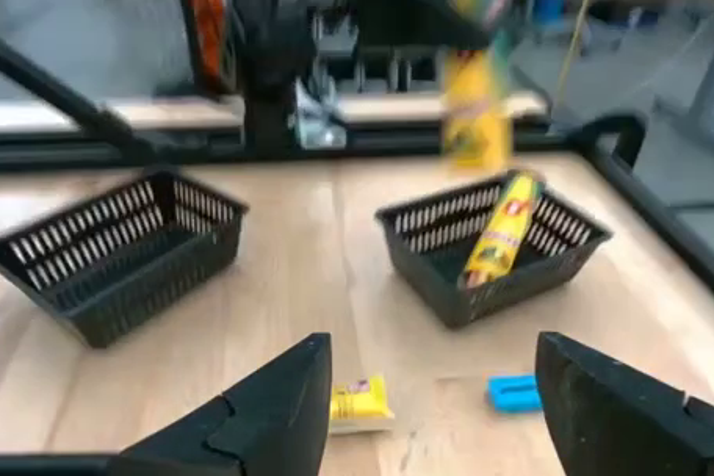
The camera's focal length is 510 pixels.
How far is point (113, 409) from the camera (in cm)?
31.6
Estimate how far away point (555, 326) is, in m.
0.392
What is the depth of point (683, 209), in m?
2.216
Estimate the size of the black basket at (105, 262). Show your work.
Physical size ≈ 15.6 cm
Edge pixels: (31, 300), (246, 209)
Apparent size = √((246 − 31)² + (300 − 209)²) = 233 px
